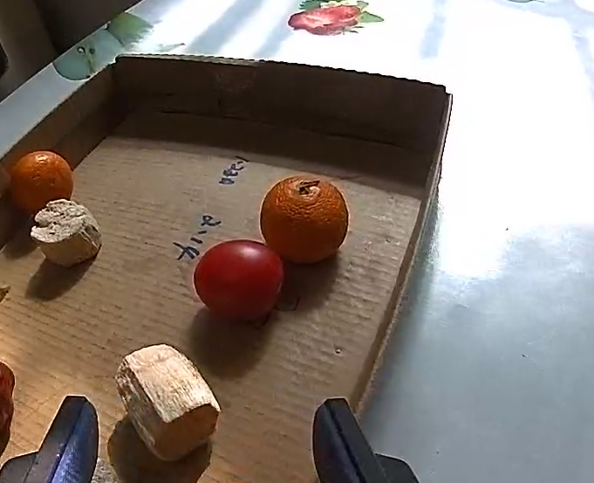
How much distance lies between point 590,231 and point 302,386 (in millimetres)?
147

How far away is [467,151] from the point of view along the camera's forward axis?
0.854 feet

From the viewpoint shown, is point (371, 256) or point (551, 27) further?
point (551, 27)

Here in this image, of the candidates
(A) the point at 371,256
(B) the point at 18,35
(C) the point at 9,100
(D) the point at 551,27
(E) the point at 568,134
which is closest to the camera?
(A) the point at 371,256

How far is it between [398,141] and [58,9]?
1.95 meters

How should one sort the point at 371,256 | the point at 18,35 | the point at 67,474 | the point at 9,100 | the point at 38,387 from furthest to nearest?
the point at 18,35 > the point at 9,100 > the point at 371,256 > the point at 38,387 > the point at 67,474

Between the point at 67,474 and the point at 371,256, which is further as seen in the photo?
the point at 371,256

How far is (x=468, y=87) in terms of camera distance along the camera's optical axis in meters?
0.30

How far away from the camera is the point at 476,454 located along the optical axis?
15.8 centimetres

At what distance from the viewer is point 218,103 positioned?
29.0 cm

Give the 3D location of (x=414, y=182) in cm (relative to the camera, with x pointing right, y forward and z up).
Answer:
(5.5, 24.5, 2.7)

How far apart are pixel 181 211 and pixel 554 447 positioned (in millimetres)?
185

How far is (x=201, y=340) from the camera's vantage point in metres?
0.19

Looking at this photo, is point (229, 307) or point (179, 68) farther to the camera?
point (179, 68)

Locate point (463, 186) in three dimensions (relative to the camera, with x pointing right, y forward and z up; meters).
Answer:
(0.079, 0.244, 0.026)

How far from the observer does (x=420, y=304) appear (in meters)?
0.20

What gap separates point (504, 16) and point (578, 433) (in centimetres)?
32.6

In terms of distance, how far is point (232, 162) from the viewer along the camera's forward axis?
0.27 metres

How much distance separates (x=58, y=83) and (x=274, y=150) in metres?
0.17

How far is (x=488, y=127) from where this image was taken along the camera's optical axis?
27.3 cm

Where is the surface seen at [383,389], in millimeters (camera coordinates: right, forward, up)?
(31, 178, -50)

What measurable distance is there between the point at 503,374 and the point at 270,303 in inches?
3.46

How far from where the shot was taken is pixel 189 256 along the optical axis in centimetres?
22.3
